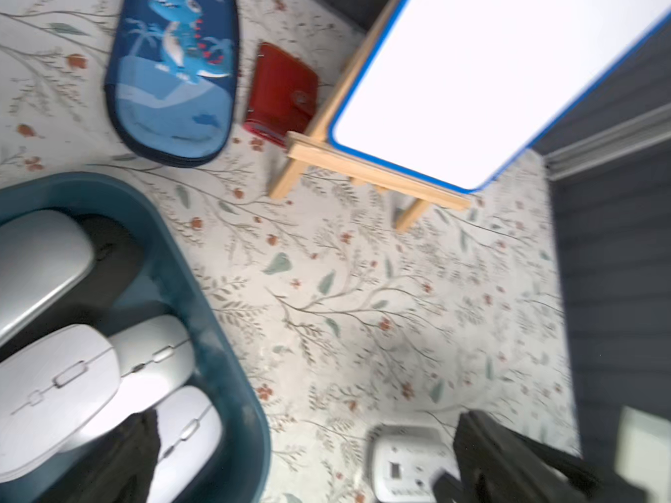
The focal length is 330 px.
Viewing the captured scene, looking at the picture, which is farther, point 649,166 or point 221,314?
point 649,166

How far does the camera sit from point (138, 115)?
0.257 metres

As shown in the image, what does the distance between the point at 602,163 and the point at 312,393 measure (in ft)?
2.437

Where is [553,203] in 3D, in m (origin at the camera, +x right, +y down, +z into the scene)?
(0.472, -0.100, 0.781)

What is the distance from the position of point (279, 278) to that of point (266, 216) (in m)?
0.062

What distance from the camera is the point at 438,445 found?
383mm

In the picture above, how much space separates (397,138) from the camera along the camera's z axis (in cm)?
31.6

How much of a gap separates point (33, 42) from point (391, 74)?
296 mm

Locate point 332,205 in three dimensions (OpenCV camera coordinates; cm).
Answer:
(-0.5, -5.2, 39.5)

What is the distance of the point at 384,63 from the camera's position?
255 mm

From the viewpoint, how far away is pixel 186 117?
27.6 centimetres

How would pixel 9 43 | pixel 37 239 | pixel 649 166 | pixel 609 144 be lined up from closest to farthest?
pixel 37 239 < pixel 9 43 < pixel 649 166 < pixel 609 144

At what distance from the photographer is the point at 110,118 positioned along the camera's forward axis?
0.254m

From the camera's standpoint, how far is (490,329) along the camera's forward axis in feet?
1.702

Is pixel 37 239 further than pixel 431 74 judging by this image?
No

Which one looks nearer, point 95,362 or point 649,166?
point 95,362

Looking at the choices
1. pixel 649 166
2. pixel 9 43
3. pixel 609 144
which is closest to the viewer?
pixel 9 43

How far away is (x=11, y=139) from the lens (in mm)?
228

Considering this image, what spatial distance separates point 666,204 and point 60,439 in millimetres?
871

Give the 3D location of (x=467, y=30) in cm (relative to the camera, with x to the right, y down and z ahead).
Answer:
(9.6, -15.3, 25.2)

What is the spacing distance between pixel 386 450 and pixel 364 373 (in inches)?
2.75

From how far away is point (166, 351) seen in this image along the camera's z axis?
0.243 metres

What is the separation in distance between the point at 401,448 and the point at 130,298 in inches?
11.59
